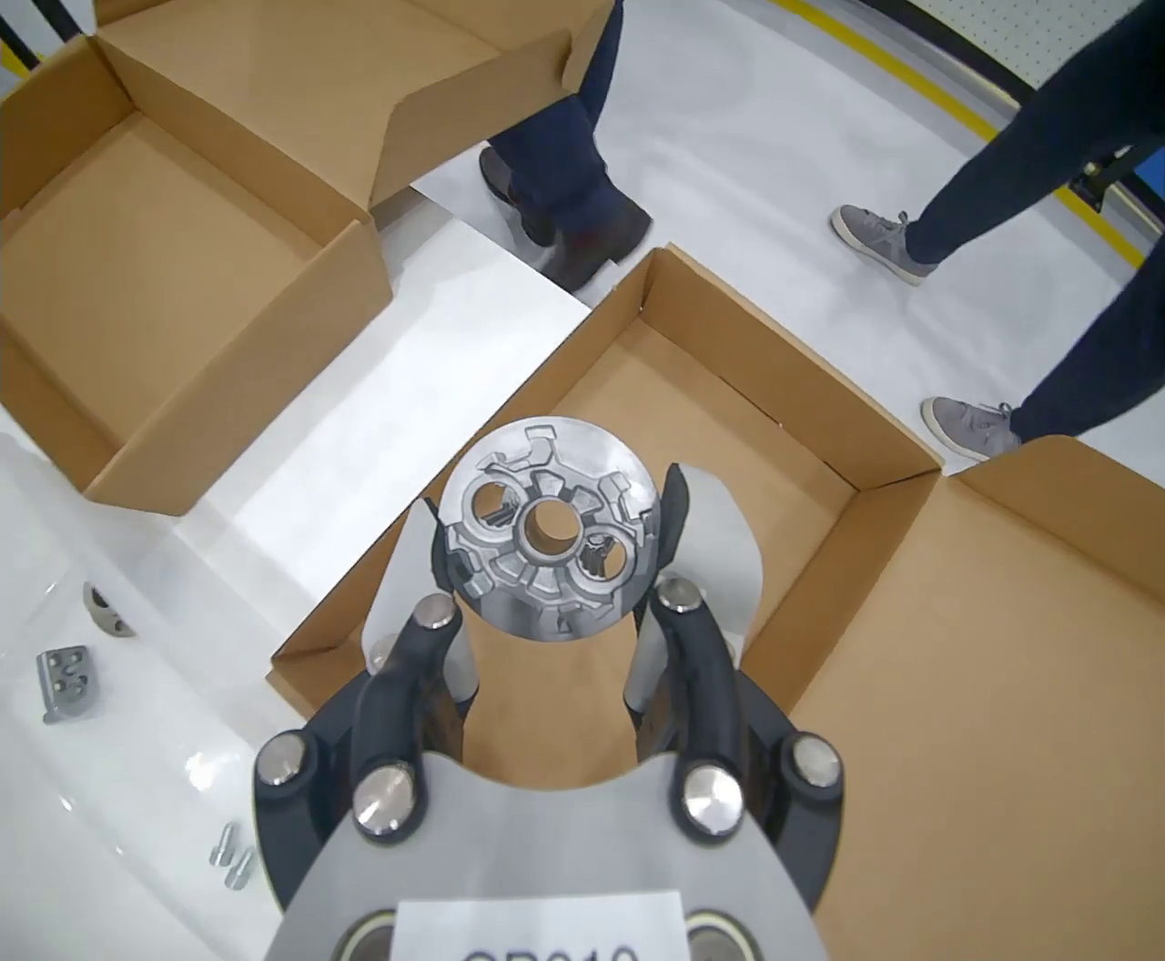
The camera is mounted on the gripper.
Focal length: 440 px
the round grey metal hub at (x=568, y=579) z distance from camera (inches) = 4
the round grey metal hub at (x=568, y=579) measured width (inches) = 2
